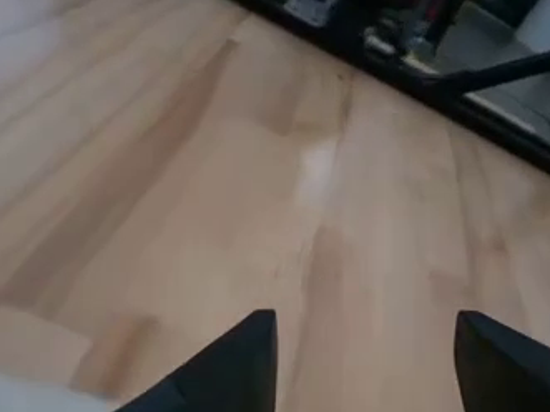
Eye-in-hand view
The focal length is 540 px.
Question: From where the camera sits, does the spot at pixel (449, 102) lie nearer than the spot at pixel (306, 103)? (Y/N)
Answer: N

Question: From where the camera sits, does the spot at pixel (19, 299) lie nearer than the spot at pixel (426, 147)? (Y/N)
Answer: Y

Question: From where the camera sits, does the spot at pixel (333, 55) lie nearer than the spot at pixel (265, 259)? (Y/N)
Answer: N

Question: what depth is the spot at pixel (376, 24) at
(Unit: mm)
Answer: The spot at pixel (376, 24) sits about 694 millimetres away.

